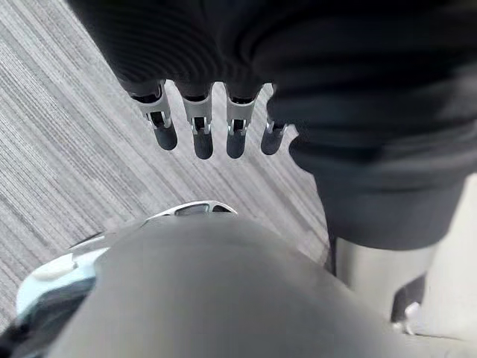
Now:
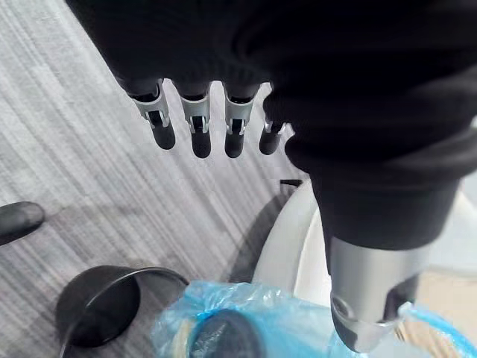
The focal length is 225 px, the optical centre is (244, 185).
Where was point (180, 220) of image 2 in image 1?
[267, 221]
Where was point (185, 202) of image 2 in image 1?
[269, 205]
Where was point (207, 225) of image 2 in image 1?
[291, 225]
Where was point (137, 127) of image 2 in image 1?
[224, 144]
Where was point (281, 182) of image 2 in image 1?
hidden
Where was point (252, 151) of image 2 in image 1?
hidden
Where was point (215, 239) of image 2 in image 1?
[300, 238]
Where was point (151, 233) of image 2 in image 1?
hidden
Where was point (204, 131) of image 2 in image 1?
on the gripper
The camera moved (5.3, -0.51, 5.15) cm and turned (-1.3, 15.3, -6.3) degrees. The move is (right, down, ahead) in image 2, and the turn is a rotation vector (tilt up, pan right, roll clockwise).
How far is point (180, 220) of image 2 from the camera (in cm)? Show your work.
In image 1: (267, 221)
Lens distortion: small
With the camera's turn undone = (267, 221) rotated by (1.3, -15.3, 6.3) degrees = (203, 215)
Shift in x = 203 − 180 = 23 px
Pixels from centre = 203 − 244 = -41 px
Depth = (focal length × move right − pixels from centre × move ahead) / shift = (225 × 5.3 − (-41) × 5.15) / 23 = (1192.5 − (-211.15)) / 23 = 1403.65 / 23 = 61.0 cm
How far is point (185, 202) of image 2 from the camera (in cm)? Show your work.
In image 1: (269, 205)
Lens distortion: small
With the camera's turn undone = (269, 205) rotated by (1.3, -15.3, 6.3) degrees = (207, 199)
Shift in x = 207 − 185 = 22 px
Pixels from centre = 207 − 244 = -37 px
Depth = (focal length × move right − pixels from centre × move ahead) / shift = (225 × 5.3 − (-37) × 5.15) / 22 = (1192.5 − (-190.55)) / 22 = 1383.05 / 22 = 62.9 cm
